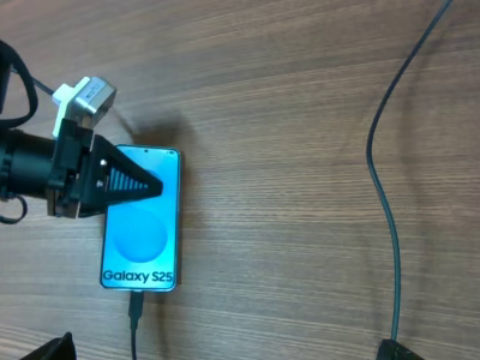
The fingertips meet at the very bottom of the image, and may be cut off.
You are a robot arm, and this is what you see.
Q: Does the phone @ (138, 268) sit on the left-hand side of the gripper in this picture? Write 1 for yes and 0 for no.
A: 1
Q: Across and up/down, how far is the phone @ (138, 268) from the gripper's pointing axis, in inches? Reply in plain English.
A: The alignment correction needed for the phone @ (138, 268) in gripper coordinates is 3.2 in to the left and 4.9 in down.
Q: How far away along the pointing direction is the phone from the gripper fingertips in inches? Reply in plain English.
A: The along-axis distance from the fingertips to the phone works out to 9.3 in.
